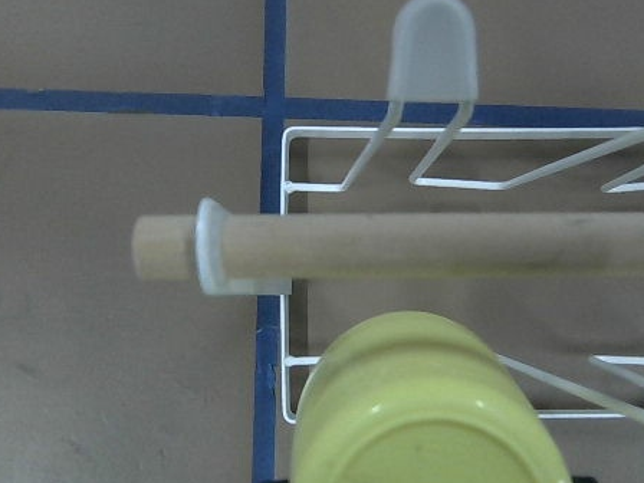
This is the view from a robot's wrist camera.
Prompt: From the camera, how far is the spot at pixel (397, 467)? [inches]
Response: 5 inches.

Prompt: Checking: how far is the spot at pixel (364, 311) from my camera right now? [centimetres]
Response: 30 centimetres.

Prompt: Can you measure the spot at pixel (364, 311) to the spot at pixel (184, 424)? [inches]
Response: 4 inches.

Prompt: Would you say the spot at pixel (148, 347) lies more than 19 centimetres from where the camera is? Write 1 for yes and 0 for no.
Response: 1

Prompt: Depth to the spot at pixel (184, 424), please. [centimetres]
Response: 31 centimetres.

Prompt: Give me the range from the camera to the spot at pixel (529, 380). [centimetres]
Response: 30 centimetres.

